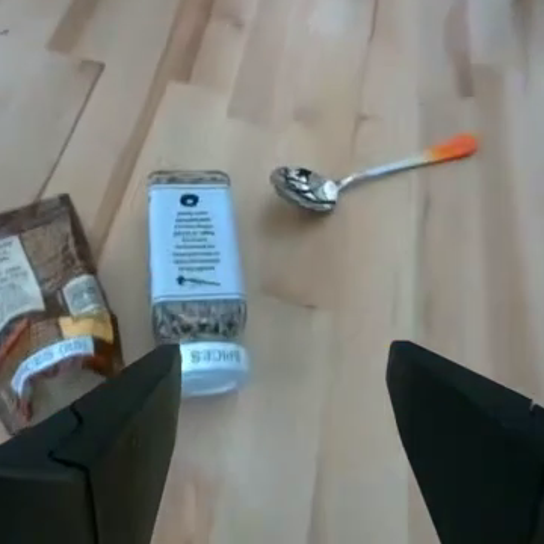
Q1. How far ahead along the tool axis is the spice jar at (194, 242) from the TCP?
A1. 124 millimetres

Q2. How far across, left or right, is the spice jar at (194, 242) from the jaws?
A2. 33 millimetres to the left

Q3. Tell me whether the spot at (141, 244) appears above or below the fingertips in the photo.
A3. above

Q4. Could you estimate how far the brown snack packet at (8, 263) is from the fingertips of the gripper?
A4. 193 millimetres

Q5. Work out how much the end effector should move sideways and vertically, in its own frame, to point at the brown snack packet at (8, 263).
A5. 131 millimetres to the left, then 24 millimetres down

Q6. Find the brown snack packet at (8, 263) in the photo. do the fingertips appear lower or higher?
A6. lower

